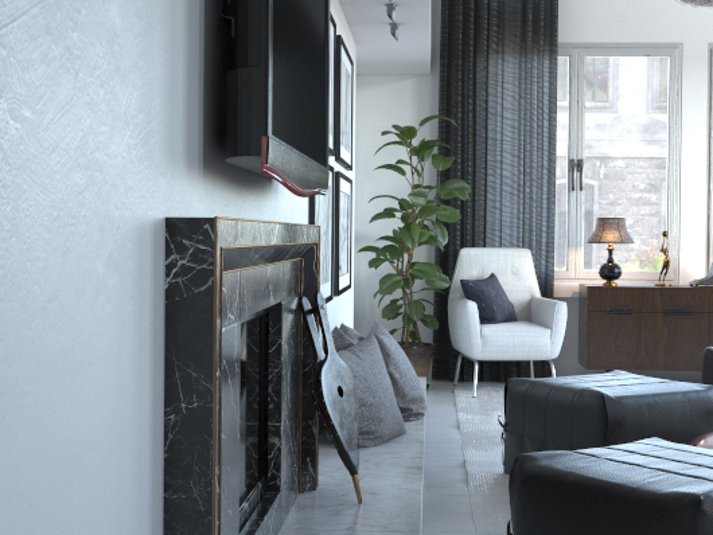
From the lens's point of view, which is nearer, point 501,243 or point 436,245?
point 436,245

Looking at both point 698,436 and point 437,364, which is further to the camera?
point 437,364

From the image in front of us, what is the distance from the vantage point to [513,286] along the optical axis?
708 cm

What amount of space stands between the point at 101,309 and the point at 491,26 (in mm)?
6044

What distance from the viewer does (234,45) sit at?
220cm

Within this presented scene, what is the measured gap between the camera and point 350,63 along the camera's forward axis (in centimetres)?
556

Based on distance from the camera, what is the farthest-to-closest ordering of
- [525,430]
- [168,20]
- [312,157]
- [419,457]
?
[525,430] > [419,457] > [312,157] > [168,20]

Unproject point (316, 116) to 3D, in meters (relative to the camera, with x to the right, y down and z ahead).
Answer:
(-0.10, -0.37, 2.92)

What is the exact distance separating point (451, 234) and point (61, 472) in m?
6.06

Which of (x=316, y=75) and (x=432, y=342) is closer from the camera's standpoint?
(x=316, y=75)

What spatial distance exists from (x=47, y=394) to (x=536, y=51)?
6306 mm

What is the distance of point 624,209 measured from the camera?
734cm

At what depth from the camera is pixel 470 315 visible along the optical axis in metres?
6.55

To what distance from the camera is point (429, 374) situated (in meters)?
7.42

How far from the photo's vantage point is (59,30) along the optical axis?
1.29 meters

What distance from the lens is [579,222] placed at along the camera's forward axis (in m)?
7.33

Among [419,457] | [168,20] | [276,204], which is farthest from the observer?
[419,457]

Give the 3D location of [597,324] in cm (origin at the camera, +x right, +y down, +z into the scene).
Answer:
(139, 33, 686)

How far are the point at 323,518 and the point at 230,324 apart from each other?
1061 mm

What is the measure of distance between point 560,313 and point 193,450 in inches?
196

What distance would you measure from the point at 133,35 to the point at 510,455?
305 cm

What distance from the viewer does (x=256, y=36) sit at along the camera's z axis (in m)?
2.06

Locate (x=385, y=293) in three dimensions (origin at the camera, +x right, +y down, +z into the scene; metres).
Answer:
(0.16, 0.14, 6.60)
